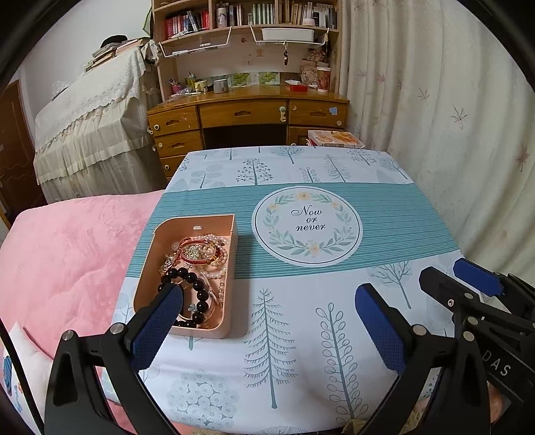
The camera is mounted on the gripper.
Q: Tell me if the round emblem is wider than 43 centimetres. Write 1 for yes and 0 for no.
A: 0
